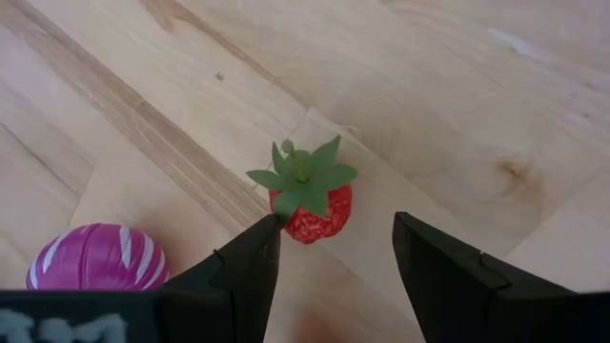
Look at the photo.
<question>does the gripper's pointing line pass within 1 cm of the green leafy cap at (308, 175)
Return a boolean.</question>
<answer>false</answer>
